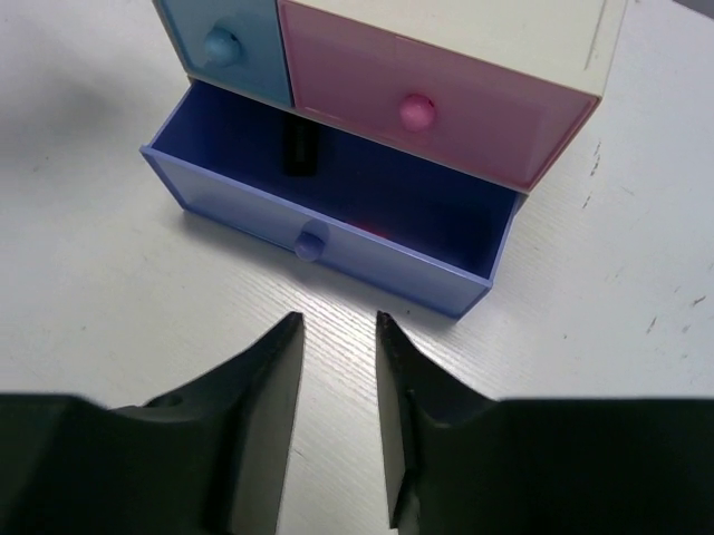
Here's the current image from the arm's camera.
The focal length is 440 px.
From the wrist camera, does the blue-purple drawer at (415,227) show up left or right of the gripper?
right

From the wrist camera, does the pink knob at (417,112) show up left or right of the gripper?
right

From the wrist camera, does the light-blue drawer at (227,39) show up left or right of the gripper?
left

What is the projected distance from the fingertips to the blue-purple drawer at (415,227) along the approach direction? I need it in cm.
15.6 centimetres

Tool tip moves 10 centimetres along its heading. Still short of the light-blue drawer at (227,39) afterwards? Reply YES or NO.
YES

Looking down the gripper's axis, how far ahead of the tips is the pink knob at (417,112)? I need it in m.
0.122 metres

